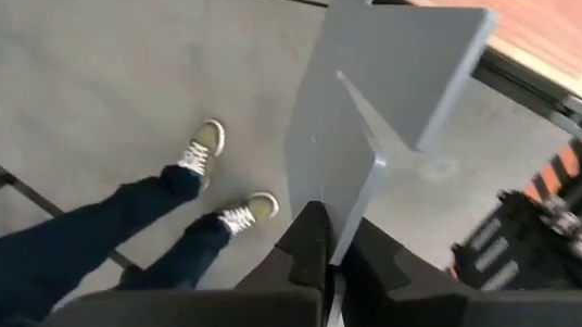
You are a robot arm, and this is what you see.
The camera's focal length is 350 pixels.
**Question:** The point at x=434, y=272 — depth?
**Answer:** Maybe 6.4cm.

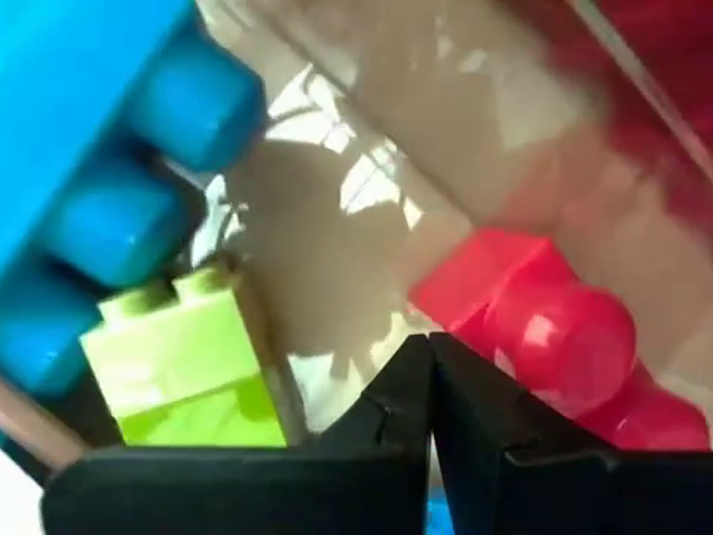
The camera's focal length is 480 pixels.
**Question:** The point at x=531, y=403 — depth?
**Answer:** Maybe 6.8cm.

